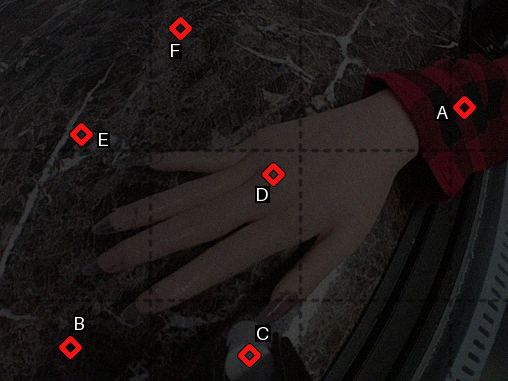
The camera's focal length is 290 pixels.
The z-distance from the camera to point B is 128 millimetres.
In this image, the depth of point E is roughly 172 millimetres.
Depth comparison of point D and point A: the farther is point A.
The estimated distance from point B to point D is 150 millimetres.
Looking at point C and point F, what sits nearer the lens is point C.
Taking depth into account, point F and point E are 120 millimetres apart.
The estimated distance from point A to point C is 206 millimetres.
